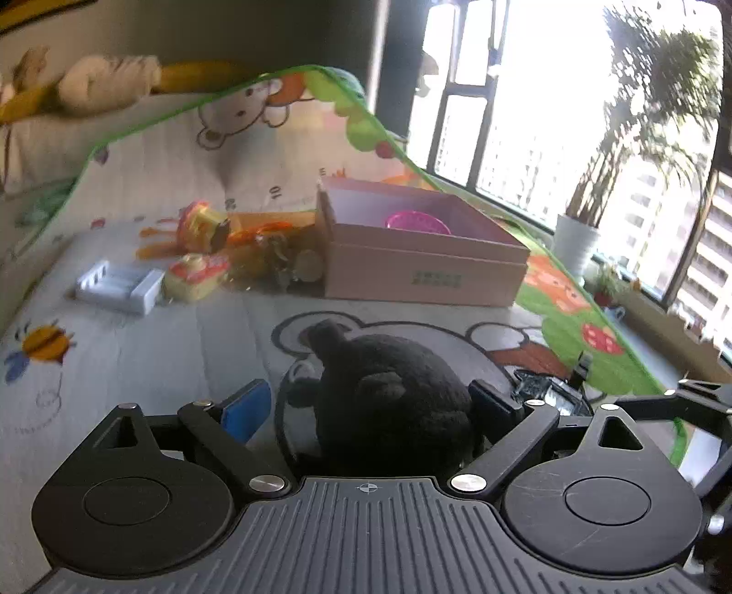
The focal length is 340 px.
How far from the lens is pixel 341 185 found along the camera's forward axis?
427 millimetres

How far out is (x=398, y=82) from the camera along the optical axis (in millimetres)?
1138

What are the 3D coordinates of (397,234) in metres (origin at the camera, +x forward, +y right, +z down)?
(0.278, 0.025, -0.056)

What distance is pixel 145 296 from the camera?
22.4 cm

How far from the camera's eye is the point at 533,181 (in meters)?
2.405

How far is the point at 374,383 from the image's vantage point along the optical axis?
0.119 metres

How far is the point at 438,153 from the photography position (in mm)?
3296

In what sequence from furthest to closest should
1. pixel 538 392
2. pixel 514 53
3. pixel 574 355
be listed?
1. pixel 514 53
2. pixel 574 355
3. pixel 538 392

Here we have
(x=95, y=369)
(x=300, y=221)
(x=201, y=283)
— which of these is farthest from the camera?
(x=300, y=221)

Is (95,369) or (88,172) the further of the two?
(88,172)

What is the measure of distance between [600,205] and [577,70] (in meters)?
1.197

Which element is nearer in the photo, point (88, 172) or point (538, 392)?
point (538, 392)

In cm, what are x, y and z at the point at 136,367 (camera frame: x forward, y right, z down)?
(18.3, -14.9, 4.2)

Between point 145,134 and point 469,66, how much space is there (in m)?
3.163

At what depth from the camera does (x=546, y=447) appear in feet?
0.263

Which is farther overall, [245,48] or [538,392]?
[245,48]

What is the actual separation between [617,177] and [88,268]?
2.168 metres

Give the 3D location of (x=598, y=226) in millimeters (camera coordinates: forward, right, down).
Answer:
(1652, 1363, -448)

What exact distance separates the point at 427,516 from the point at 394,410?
0.203 ft

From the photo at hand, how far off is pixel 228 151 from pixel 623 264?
2.310 m

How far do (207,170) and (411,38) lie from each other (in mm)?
997

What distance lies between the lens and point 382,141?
695 mm

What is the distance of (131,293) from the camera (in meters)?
0.222
